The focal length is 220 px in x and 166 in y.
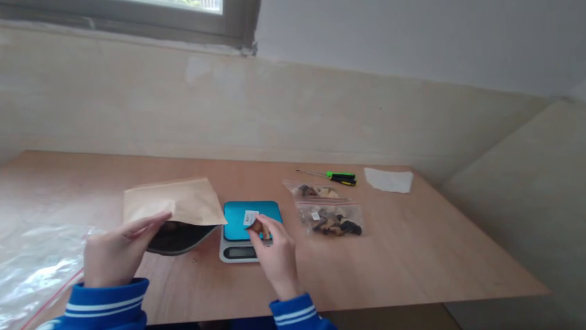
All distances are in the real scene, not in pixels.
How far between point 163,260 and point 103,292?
0.610ft

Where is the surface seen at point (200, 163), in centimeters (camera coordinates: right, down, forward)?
(-27.8, -0.4, 63.7)

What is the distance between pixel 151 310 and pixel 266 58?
2.159 feet

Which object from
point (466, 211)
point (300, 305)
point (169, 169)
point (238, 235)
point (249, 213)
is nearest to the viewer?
point (300, 305)

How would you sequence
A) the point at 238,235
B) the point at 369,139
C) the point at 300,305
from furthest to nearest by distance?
the point at 369,139
the point at 238,235
the point at 300,305

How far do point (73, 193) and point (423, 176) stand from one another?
107.5 cm

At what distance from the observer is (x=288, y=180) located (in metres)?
0.63

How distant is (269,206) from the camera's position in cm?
51.3

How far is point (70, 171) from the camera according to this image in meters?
0.52

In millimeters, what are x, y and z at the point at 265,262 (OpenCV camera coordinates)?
(-41, 196, 321)

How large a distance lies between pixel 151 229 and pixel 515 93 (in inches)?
38.75

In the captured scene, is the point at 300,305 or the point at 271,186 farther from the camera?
the point at 271,186

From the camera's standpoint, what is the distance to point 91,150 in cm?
59.1

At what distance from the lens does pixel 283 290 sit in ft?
0.97

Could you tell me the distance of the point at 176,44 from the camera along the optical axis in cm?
44.8

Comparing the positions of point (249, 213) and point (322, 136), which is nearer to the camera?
point (249, 213)

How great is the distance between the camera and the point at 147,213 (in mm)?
335

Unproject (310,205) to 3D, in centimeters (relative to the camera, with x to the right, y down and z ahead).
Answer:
(4.1, 13.3, 54.6)

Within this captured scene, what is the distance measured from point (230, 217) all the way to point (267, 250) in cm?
16.9

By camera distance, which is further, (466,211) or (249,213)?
(466,211)

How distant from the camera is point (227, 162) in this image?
0.66 meters

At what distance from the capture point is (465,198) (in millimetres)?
875

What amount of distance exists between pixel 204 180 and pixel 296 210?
24.6 centimetres
